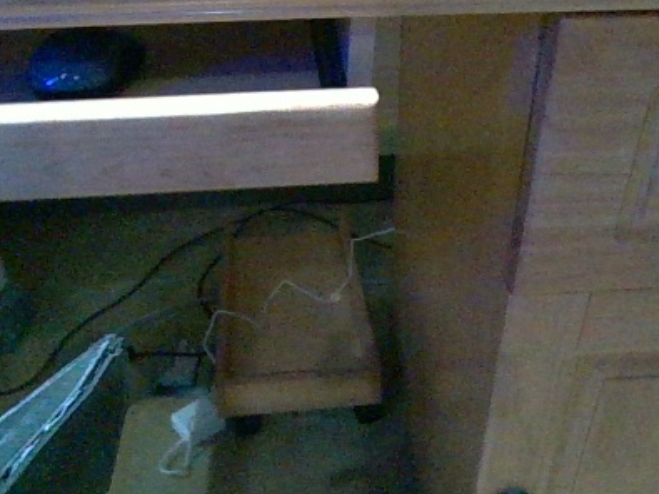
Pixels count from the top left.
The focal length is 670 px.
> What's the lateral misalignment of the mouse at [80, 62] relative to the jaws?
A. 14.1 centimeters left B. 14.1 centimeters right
A
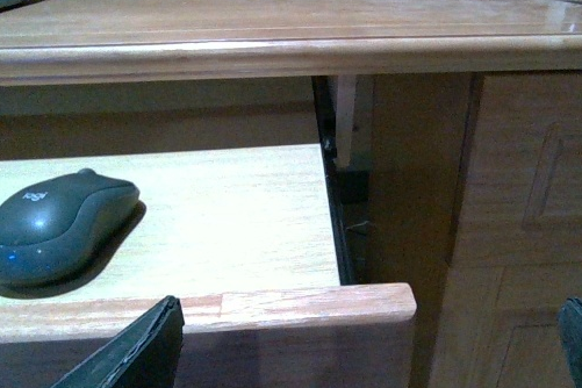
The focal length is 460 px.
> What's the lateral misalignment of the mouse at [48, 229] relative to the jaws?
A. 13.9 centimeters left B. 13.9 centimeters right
A
